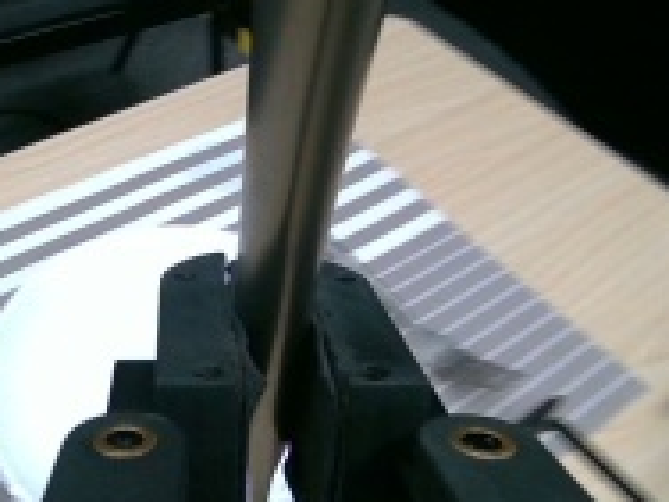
Input: Of point <62, 12> and point <514, 475>, which lies nearer to the camera?
Output: Point <514, 475>
Input: What distance is point <97, 240> from the camera at in inches?
Output: 16.6 inches
Input: Find the depth of point <307, 325>. I need it in inches.
Output: 3.6 inches
Input: Depth of point <30, 90> from the viewer in inches?
Output: 59.1 inches
Input: what is distance of point <108, 446> to the camera
I need it in inches.
Output: 2.7 inches
Input: Now find how far point <307, 325> is from point <108, 446>. I need it in inches.
Output: 1.2 inches
Input: distance point <30, 90> and point <62, 12>
I need it in inches.
Output: 22.6 inches
